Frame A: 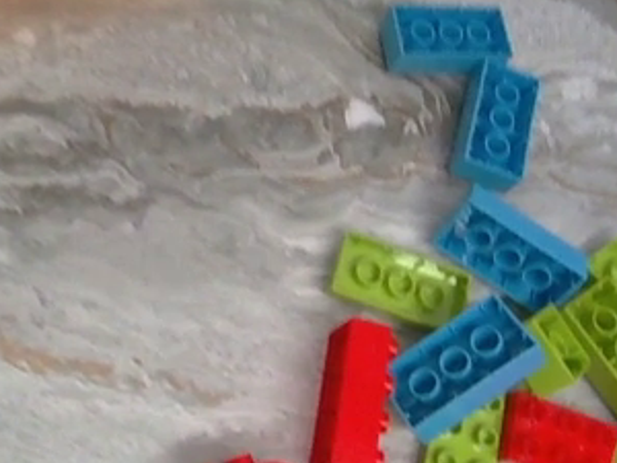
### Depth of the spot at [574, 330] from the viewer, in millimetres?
397

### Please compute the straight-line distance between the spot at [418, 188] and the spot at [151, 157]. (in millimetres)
138

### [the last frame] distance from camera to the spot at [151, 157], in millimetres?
390

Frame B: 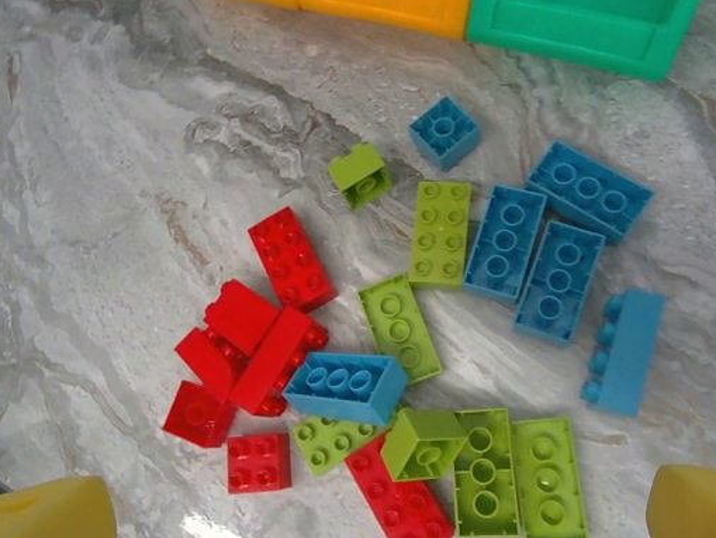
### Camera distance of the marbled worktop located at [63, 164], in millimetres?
432

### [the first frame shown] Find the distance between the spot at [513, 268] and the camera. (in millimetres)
402

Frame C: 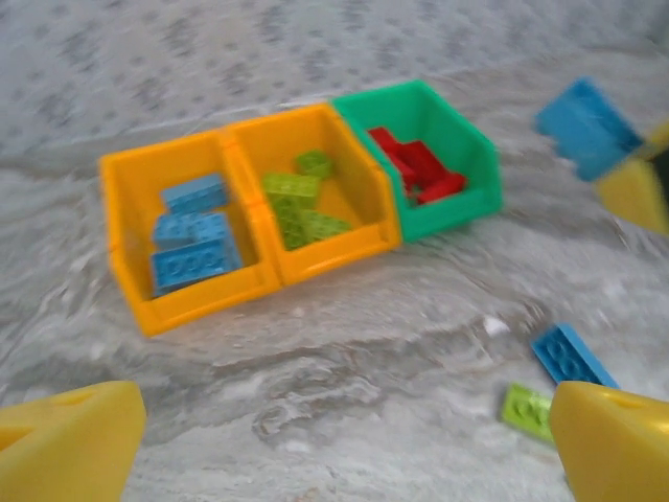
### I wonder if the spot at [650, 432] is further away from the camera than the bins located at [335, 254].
no

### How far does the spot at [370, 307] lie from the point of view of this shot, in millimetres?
383

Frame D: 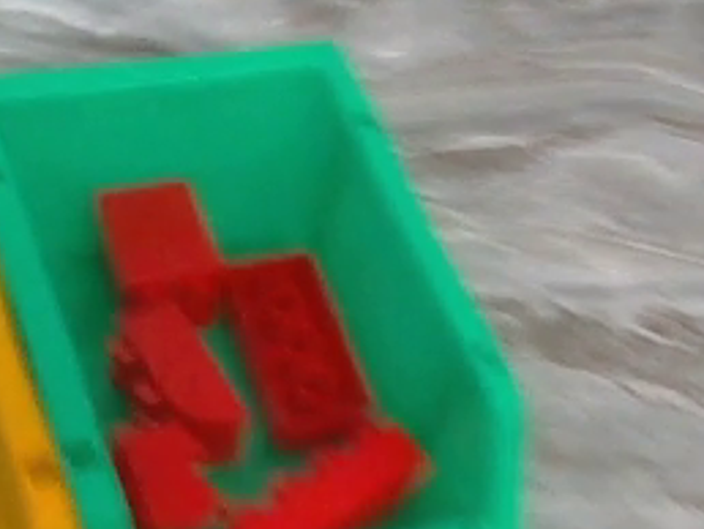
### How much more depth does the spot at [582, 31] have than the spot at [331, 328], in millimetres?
152

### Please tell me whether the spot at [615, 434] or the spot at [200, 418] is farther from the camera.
spot at [615, 434]

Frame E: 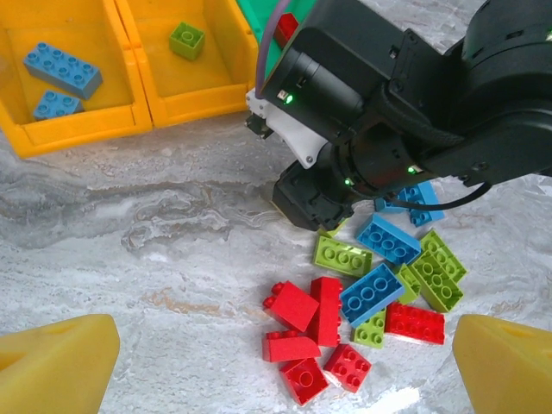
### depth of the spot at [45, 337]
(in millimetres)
75

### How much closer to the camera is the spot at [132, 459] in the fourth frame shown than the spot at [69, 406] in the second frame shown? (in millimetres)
58

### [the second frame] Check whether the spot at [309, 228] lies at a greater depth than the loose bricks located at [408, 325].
yes

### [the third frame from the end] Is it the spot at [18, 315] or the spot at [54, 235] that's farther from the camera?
spot at [54, 235]

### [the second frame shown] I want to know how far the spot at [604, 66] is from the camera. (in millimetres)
324

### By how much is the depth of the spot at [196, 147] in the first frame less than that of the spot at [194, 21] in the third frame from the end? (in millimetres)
97

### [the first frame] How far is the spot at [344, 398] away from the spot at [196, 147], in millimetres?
141

